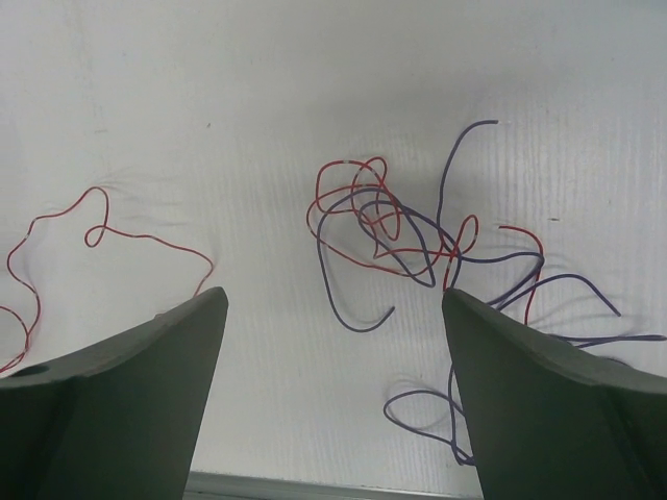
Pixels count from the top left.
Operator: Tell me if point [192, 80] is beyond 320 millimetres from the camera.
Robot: No.
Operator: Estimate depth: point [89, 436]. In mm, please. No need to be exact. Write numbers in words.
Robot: Sixty-nine millimetres.
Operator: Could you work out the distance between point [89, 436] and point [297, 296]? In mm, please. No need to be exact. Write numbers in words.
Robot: One hundred ninety-nine millimetres.
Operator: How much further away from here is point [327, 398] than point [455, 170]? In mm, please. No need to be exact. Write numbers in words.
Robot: Fifty millimetres.
